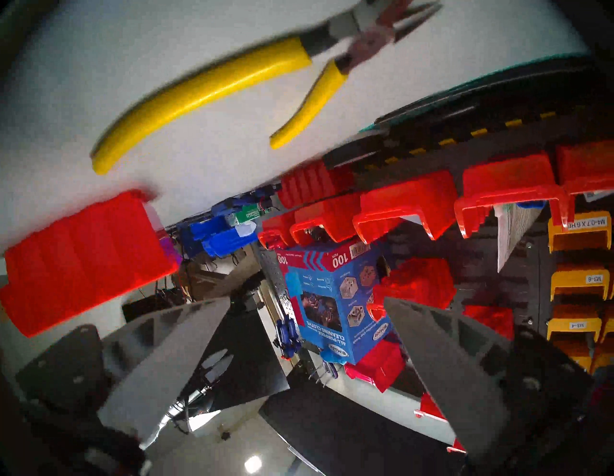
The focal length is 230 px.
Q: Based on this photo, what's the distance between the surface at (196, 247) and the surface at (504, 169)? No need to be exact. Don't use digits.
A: one hundred fifteen centimetres
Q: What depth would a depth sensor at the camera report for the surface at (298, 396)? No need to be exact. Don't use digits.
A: one hundred one centimetres
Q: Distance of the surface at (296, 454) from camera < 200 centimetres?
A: yes
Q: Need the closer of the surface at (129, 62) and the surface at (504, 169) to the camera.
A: the surface at (129, 62)
